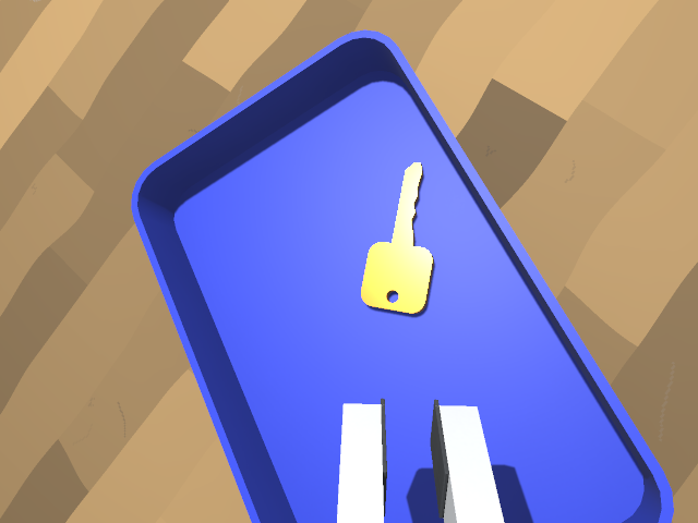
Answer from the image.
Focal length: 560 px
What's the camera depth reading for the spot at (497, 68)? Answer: 18.6 centimeters
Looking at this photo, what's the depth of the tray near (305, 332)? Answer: 18.6 centimeters
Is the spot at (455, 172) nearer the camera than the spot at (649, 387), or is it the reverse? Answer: The spot at (649, 387)
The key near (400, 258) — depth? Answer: 17.8 centimeters
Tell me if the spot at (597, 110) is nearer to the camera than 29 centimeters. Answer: Yep
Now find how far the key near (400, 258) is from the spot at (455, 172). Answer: 3.3 centimeters
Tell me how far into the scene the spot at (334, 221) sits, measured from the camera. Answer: 19.0 centimeters
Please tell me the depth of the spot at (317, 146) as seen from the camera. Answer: 19.7 centimeters
